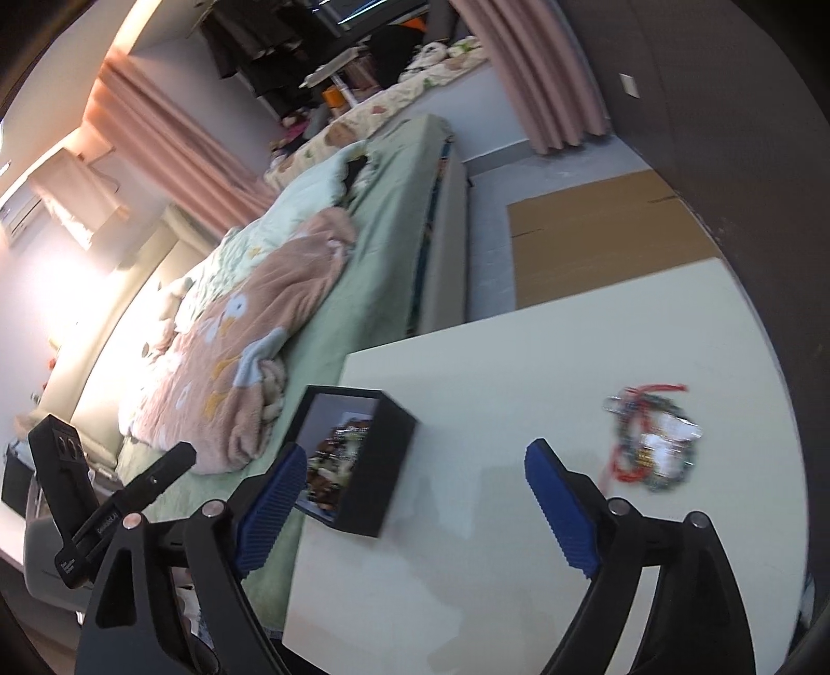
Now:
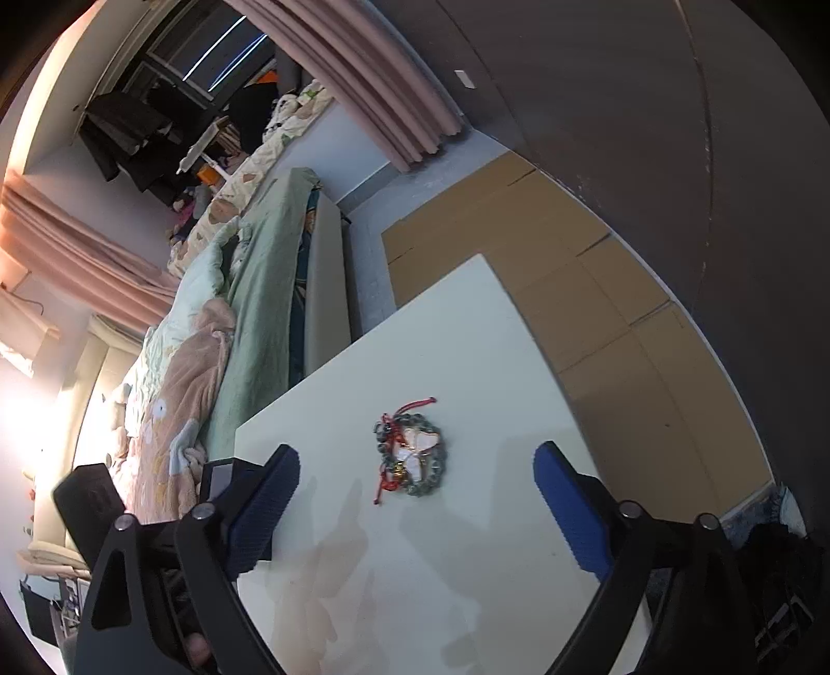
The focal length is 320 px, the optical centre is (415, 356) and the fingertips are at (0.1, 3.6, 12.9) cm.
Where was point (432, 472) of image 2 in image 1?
[681, 469]
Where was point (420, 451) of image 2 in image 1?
[675, 442]
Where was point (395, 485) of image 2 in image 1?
[635, 476]
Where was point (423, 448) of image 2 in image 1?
[679, 439]
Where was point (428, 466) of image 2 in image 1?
[679, 459]
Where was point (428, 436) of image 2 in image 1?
[690, 427]
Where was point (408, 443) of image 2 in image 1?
[659, 429]
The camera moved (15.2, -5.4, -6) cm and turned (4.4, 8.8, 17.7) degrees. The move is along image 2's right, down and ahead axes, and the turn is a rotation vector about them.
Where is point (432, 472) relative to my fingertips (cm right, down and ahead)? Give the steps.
Same point in image 1: (681, 469)
Lens distortion: too large to triangulate
Depth by eye ≈ 22.5 cm
Right of the camera ≈ 1.3 cm
Down from the camera ≈ 8.6 cm
From the fingertips = (right, down, depth) - fingertips = (1.3, 8.6, 22.5) - (0.1, 3.6, 12.9) = (1.2, 5.0, 9.6) cm
Is that point where the fingertips would close? no
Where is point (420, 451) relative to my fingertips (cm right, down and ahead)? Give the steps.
Same point in image 1: (675, 442)
Lens distortion: too large to triangulate
Depth by eye ≈ 23.3 cm
Right of the camera ≈ 0.4 cm
Down from the camera ≈ 7.2 cm
From the fingertips = (right, down, depth) - fingertips = (0.4, 7.2, 23.3) - (0.1, 3.6, 12.9) = (0.3, 3.6, 10.4) cm
Is that point where the fingertips would close? no
